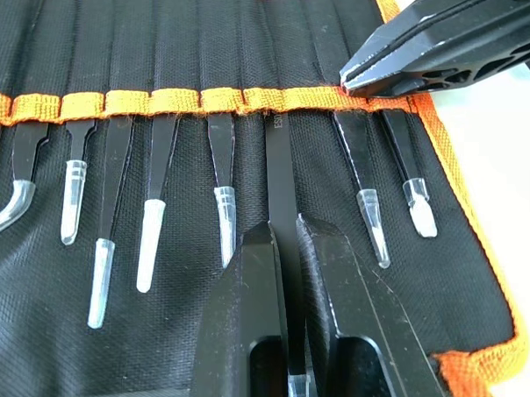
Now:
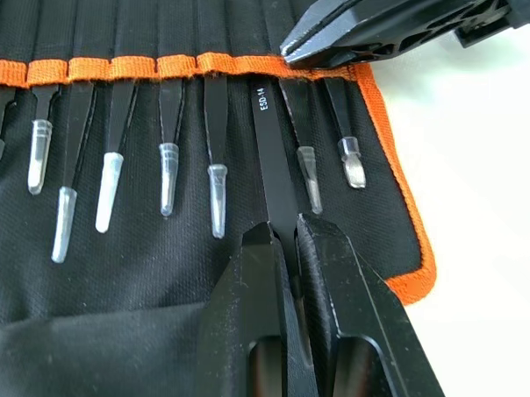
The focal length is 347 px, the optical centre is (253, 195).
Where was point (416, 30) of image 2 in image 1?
[499, 55]
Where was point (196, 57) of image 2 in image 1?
[242, 90]
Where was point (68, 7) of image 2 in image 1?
[105, 35]
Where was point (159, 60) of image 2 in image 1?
[203, 92]
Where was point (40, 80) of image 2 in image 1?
[75, 114]
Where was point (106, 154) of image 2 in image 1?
[147, 199]
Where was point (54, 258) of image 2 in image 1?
[91, 322]
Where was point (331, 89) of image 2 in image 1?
[391, 123]
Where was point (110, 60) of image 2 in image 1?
[150, 93]
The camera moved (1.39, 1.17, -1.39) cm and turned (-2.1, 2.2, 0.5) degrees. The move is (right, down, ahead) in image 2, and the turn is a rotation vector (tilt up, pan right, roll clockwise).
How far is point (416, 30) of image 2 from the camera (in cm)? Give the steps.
Match in image 1: (499, 55)
Lens distortion: small
Corrected for the turn = (499, 55) rotated by (2.1, -2.2, -0.5) degrees = (482, 42)
Disparity in x = 482 − 416 = 66 px
Pixels from centre = 482 − 253 = 229 px
Depth = (focal length × move right − pixels from centre × move ahead) / disparity = (347 × 1.39 − 229 × (-1.39)) / 66 = (482.33 − (-318.31)) / 66 = 800.64 / 66 = 12.1 cm
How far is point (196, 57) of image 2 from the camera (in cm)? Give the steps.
Match in image 1: (242, 90)
Lens distortion: small
Corrected for the turn = (242, 90) rotated by (2.1, -2.2, -0.5) degrees = (227, 76)
Disparity in x = 227 − 196 = 31 px
Pixels from centre = 227 − 253 = -26 px
Depth = (focal length × move right − pixels from centre × move ahead) / disparity = (347 × 1.39 − (-26) × (-1.39)) / 31 = (482.33 − 36.14) / 31 = 446.19 / 31 = 14.4 cm
